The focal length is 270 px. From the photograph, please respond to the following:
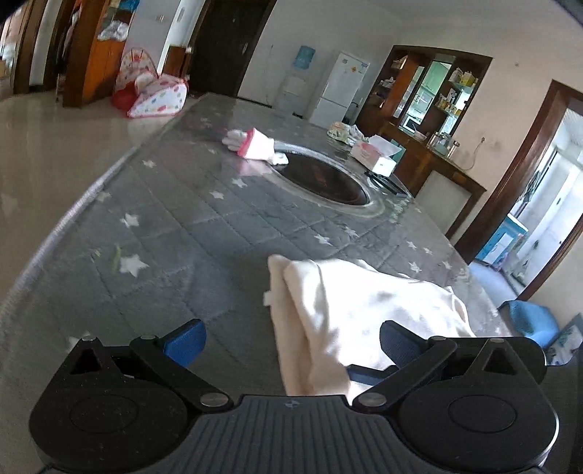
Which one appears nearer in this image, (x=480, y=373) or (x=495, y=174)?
(x=480, y=373)

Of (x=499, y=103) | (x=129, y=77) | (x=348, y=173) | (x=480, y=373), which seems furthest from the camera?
(x=129, y=77)

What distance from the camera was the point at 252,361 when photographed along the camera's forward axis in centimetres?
19.1

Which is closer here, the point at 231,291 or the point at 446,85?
the point at 231,291

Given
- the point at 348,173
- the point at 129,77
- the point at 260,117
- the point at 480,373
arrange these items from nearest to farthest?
the point at 480,373, the point at 348,173, the point at 260,117, the point at 129,77

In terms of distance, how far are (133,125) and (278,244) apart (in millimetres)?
2593

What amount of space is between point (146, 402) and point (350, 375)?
15.3cm

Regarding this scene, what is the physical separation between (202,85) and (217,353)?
4.627 m

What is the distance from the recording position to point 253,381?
17.9 centimetres

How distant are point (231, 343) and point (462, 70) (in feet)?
11.467

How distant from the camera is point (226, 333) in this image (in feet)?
0.659

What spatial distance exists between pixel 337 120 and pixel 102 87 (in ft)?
11.183

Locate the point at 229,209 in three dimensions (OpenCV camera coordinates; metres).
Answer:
(-0.080, -0.058, 0.329)

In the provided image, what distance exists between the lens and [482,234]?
6.522 ft

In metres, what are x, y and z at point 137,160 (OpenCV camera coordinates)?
(-0.233, -0.143, 0.339)

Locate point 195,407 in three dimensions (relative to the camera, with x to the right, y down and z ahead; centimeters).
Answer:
(-2.4, 3.7, 5.5)

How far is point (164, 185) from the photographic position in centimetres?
31.6

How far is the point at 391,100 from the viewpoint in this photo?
11.606 ft

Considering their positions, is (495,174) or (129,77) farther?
(129,77)

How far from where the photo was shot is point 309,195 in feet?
1.485

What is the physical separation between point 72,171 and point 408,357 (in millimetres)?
1985

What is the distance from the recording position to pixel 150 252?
228 mm

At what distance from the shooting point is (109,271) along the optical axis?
193 millimetres
